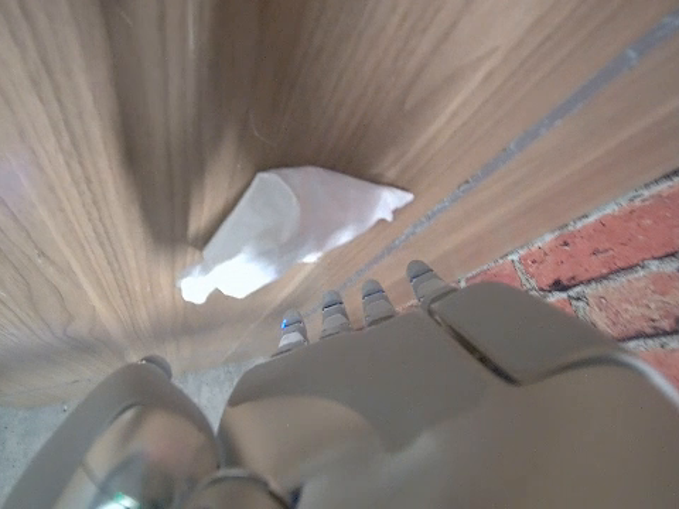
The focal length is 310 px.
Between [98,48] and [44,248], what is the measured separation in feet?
0.38

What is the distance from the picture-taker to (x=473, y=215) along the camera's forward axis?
0.984 ft

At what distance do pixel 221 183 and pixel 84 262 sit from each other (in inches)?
3.89

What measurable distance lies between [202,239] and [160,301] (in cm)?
10.4

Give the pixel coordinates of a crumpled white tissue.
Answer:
(293, 225)

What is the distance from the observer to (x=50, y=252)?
0.14 m

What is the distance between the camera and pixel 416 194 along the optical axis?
0.742 ft

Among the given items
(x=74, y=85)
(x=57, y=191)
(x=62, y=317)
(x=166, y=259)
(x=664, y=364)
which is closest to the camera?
(x=74, y=85)

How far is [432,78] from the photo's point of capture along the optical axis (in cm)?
13.6

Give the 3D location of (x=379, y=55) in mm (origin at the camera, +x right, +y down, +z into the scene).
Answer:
(13, -65, 117)

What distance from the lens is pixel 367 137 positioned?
15.4 centimetres

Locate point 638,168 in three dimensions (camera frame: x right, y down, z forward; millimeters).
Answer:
(259, -69, 324)

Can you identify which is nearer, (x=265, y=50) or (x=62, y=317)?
(x=265, y=50)

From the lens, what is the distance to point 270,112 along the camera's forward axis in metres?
0.12

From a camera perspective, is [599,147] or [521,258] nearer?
[599,147]

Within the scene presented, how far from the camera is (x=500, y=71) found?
0.481 feet

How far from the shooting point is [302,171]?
0.484 feet

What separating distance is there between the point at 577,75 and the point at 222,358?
2.087ft
